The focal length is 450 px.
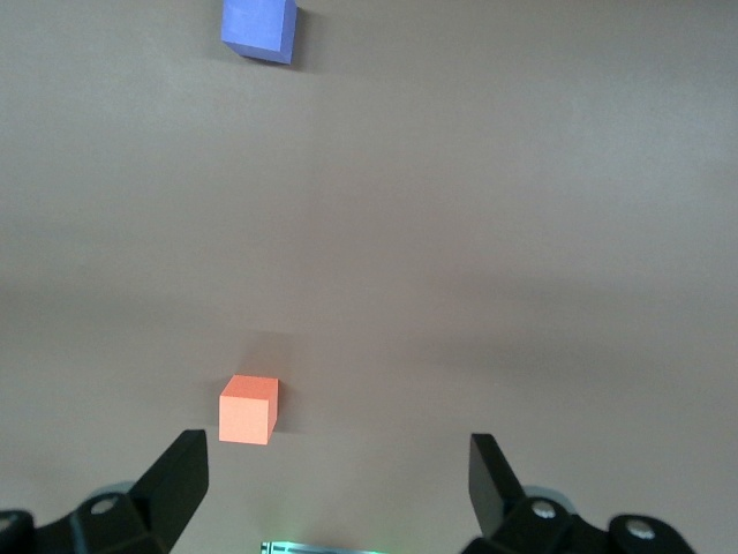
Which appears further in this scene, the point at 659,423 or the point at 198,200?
the point at 659,423

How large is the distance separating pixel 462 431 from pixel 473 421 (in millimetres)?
20

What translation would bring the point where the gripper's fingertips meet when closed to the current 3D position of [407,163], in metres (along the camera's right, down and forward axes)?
(0.053, -0.196, 0.364)

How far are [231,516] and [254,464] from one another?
0.324 ft

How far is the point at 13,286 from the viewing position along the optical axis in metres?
0.564

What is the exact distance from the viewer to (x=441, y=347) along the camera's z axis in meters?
0.587

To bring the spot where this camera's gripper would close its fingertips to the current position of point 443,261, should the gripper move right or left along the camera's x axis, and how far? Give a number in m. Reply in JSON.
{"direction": "right", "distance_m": 0.100}

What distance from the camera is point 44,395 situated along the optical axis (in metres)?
0.602

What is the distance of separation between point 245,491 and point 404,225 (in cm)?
44.5

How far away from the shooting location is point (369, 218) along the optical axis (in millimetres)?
544

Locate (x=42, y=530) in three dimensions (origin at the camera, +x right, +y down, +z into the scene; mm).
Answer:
(-76, 58, 102)

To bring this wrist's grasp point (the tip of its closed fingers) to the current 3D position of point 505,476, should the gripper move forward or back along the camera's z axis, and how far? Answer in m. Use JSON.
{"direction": "back", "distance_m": 0.044}

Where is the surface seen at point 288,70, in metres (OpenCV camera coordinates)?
(-0.094, -0.235, 0.502)

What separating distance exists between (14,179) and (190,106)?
0.235 metres

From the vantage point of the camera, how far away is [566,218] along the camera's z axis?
545 mm

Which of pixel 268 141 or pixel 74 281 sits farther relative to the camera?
pixel 74 281

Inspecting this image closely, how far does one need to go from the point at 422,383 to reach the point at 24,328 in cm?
52.8

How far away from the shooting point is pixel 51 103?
0.509 m

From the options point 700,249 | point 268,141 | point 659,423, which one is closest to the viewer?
point 268,141

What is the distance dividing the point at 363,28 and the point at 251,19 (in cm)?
12.5

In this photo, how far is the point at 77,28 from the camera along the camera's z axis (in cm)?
49.0

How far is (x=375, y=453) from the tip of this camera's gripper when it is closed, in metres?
0.499

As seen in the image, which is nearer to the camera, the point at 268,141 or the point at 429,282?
the point at 268,141

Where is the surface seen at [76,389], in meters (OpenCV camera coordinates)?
(-0.401, 0.150, 0.601)

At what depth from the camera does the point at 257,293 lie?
22.35 inches

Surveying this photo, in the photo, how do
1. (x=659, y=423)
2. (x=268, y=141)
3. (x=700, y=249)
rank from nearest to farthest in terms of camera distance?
(x=268, y=141), (x=700, y=249), (x=659, y=423)

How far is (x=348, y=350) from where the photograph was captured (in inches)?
23.13
